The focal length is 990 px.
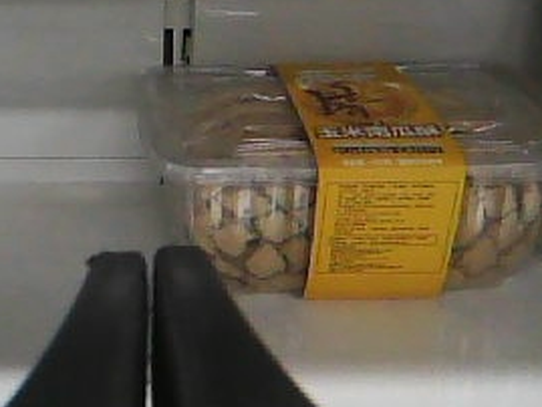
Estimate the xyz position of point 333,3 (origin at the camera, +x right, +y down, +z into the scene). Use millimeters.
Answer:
(42, -130, 643)

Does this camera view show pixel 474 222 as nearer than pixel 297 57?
Yes

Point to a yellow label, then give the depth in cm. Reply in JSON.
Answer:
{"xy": [373, 178], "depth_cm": 51.6}

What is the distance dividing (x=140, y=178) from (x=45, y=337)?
0.180 m

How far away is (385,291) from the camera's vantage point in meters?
0.564

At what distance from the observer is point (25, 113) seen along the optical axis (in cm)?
65.0

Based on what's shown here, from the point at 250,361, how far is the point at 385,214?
17.43 inches

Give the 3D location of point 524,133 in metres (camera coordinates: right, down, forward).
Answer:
(0.138, -0.039, 0.564)

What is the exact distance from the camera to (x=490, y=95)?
61.0 cm

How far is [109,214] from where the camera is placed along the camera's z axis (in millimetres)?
641

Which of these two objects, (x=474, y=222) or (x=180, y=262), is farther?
(x=474, y=222)

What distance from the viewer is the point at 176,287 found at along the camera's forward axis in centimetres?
10.5

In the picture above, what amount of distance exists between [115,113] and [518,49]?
0.881ft

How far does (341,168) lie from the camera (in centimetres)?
51.1

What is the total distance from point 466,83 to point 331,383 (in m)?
0.224

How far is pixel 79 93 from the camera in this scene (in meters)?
0.649

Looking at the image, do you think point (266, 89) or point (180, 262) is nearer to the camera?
point (180, 262)

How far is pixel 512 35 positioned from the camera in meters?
0.666
